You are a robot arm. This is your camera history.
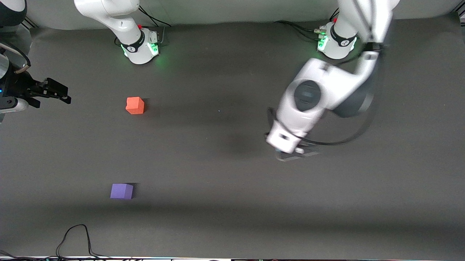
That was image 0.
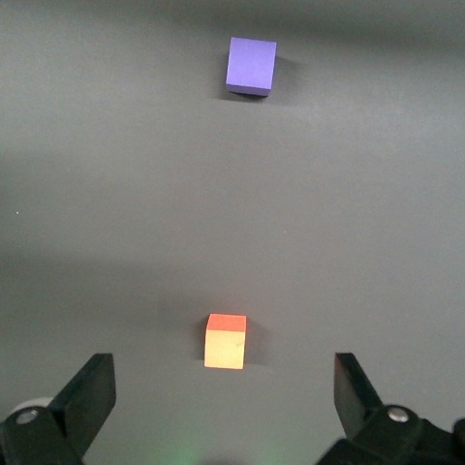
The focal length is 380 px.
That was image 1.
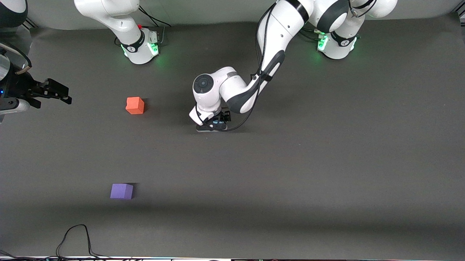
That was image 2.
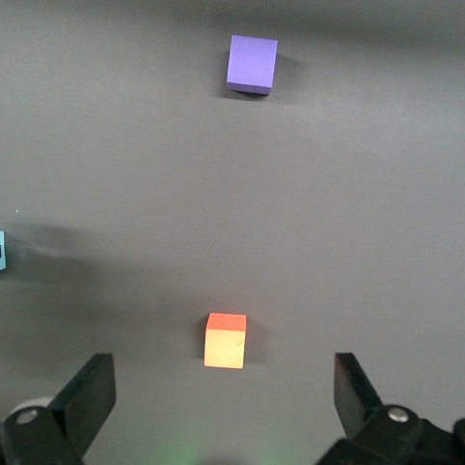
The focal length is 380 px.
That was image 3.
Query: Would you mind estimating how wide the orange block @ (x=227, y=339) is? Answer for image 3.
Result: 6.2 cm.
